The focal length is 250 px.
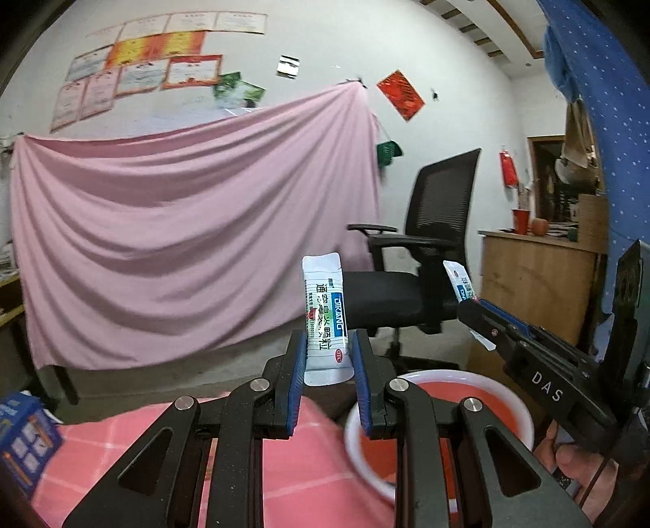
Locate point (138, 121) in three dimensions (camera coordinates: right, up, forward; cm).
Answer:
(-81.1, 66.1, 69.1)

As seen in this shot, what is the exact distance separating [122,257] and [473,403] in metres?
1.071

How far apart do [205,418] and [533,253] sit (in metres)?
0.801

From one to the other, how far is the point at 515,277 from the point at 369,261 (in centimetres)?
73.2

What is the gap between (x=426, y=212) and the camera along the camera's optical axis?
92.1 centimetres

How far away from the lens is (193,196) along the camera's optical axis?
0.864 metres

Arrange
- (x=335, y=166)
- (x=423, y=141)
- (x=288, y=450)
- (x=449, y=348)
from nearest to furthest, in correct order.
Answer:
(x=288, y=450)
(x=335, y=166)
(x=449, y=348)
(x=423, y=141)

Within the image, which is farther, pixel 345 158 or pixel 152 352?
pixel 345 158

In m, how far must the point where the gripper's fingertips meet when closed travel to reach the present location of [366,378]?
0.050

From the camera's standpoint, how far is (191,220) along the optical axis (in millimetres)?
861

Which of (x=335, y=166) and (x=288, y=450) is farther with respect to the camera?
(x=335, y=166)

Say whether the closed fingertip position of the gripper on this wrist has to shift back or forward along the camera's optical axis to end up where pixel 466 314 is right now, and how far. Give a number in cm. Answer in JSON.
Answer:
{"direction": "forward", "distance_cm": 2.1}

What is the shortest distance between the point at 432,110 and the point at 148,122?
1.779m

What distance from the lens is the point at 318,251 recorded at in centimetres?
113.1

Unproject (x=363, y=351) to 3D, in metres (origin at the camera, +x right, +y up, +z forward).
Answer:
(0.016, -0.032, 0.100)

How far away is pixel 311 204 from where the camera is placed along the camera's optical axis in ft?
3.536

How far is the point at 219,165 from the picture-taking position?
0.877 metres

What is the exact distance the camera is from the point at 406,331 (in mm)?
1514

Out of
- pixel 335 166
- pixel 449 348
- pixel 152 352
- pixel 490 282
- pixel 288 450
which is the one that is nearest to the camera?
pixel 288 450

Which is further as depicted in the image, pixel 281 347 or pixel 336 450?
pixel 281 347

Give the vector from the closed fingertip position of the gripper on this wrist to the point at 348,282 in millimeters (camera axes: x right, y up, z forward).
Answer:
(84, 5, 791)

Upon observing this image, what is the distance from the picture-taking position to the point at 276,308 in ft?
3.566

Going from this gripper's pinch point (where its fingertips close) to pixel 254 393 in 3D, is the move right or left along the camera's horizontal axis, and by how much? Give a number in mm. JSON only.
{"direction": "left", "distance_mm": 23}

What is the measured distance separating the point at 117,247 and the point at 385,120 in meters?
1.514

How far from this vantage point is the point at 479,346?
2.402ft

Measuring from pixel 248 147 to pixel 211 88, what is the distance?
383mm

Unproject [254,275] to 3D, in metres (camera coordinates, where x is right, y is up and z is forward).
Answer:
(-0.303, -0.007, 1.020)
